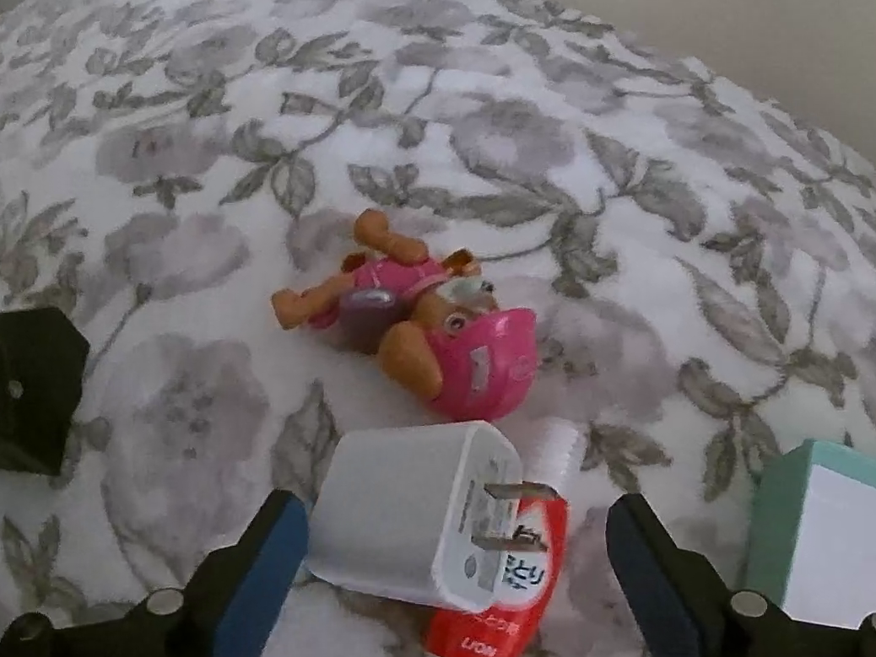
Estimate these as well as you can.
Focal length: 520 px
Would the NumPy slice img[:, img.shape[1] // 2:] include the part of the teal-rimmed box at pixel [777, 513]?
yes

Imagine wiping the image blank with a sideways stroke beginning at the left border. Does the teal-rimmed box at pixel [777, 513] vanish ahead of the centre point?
no

